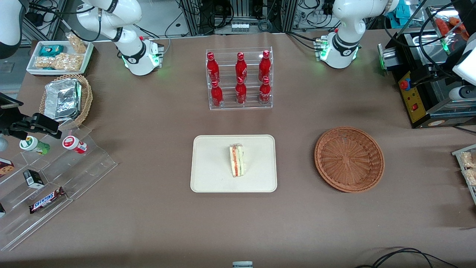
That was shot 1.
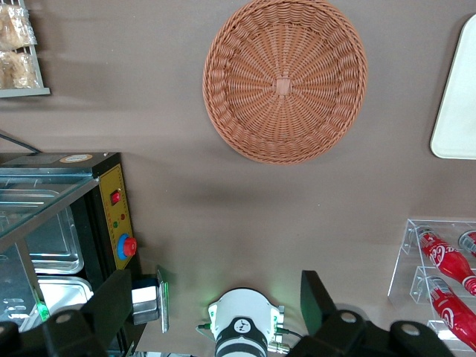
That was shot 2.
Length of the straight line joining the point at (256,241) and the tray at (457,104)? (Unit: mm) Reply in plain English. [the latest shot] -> Just about 503 mm.
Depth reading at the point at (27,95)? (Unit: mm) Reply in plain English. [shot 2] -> 608 mm or so.
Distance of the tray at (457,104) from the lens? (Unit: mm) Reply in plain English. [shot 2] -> Close to 557 mm.
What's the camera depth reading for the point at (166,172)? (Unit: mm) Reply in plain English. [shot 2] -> The camera is 650 mm from the point at (166,172).
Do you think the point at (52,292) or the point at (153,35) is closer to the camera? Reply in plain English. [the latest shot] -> Going with the point at (153,35).
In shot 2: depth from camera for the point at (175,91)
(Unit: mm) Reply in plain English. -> It's roughly 586 mm from the lens.
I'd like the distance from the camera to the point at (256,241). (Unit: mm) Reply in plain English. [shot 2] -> It's about 699 mm away.
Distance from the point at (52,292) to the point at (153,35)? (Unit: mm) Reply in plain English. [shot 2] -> It's about 600 mm.
